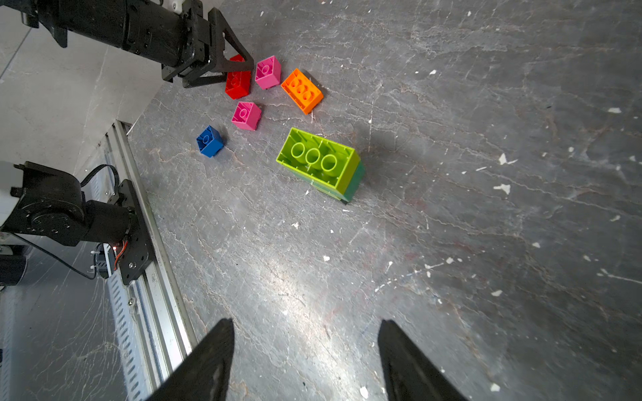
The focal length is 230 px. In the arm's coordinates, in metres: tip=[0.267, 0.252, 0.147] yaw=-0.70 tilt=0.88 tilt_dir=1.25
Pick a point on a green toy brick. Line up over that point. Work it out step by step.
Green toy brick: at (319, 166)
Where the gripper would land: (369, 305)
Error right in the picture ~ -0.020 m
Error up in the picture ~ 0.103 m
Picture right, in the arm's axes = (cos(yaw), sin(yaw)) = (cos(-0.70), sin(-0.70)) = (0.765, -0.644)
Picture up, in the arm's axes = (-sin(yaw), cos(yaw)) = (0.644, 0.765)
Move = error right * picture right + error up * picture up = -0.020 * (0.765, -0.644) + 0.103 * (0.644, 0.765) = (0.051, 0.092) m
Target = tip + move = (0.267, 0.252) + (0.051, 0.092) = (0.318, 0.344) m
Length of the move = sqrt(0.051**2 + 0.092**2) = 0.105 m
Lined up already (within 0.02 m)? 0.105 >= 0.02, so no
